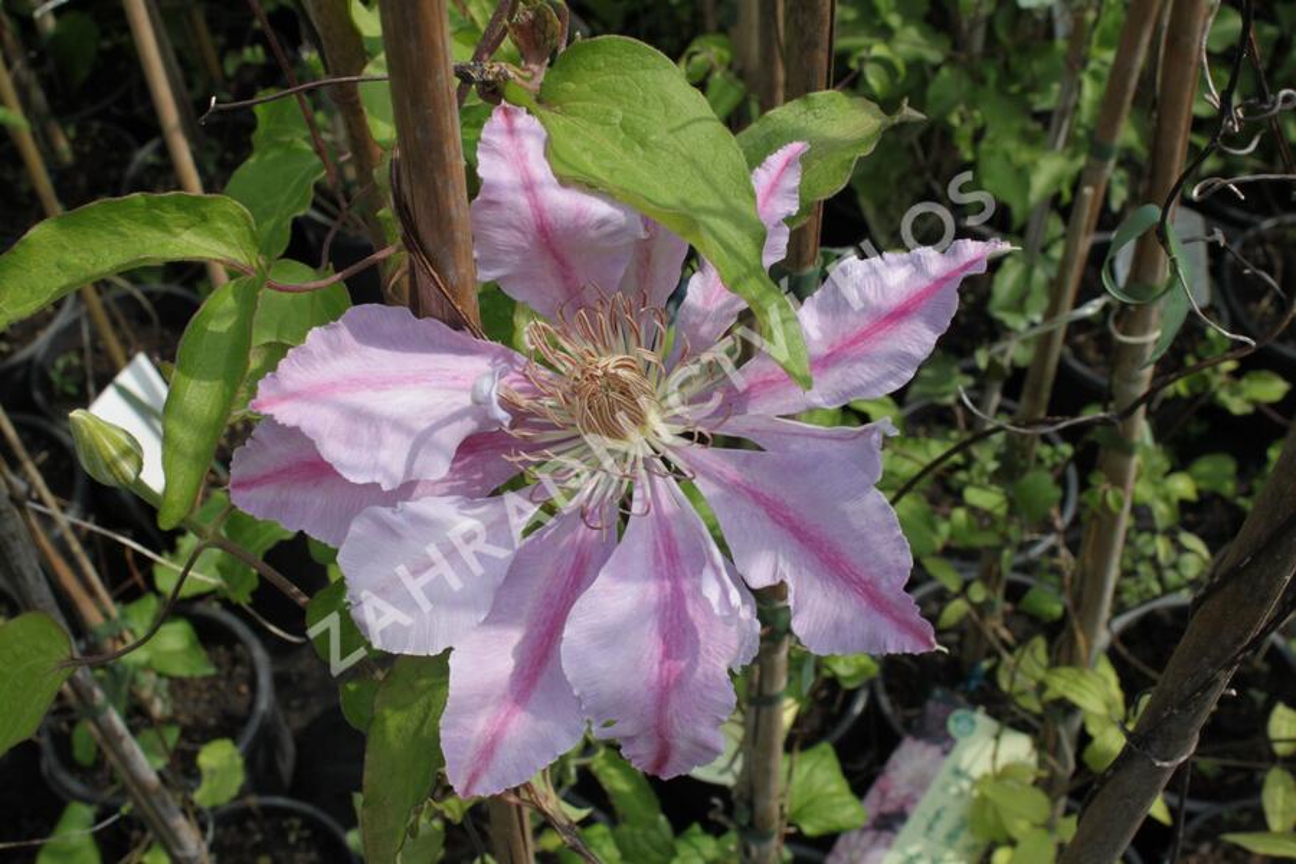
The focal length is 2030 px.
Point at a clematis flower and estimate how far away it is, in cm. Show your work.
Position in the image: (599, 474)
Edges: (236, 503), (997, 249)
Size in pixels = sqrt((997 - 236)**2 + (503 - 249)**2) = 802 px
Physical size ~ 16.2 cm
Depth = focal length * physical size / size in pixels = 2030 * 16.2 / 802 = 41.0 cm
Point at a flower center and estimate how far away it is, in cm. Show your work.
Position in the image: (609, 396)
Edges: (568, 385), (651, 409)
Size in pixels = sqrt((651 - 568)**2 + (409 - 385)**2) = 86 px
Physical size ~ 1.9 cm
Depth = focal length * physical size / size in pixels = 2030 * 1.9 / 86 = 44.8 cm
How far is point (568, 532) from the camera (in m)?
0.42
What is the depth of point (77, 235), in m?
0.38
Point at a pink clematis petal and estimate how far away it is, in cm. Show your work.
Position in the image: (658, 637)
Edges: (655, 772), (664, 478)
Size in pixels = sqrt((664 - 655)**2 + (772 - 478)**2) = 294 px
Physical size ~ 5.8 cm
Depth = focal length * physical size / size in pixels = 2030 * 5.8 / 294 = 40.0 cm
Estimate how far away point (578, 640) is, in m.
0.40
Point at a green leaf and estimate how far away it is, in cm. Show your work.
Position in the image: (666, 166)
Edges: (565, 51), (810, 382)
Size in pixels = sqrt((810 - 565)**2 + (382 - 51)**2) = 412 px
Physical size ~ 7.5 cm
Depth = focal length * physical size / size in pixels = 2030 * 7.5 / 412 = 37.0 cm
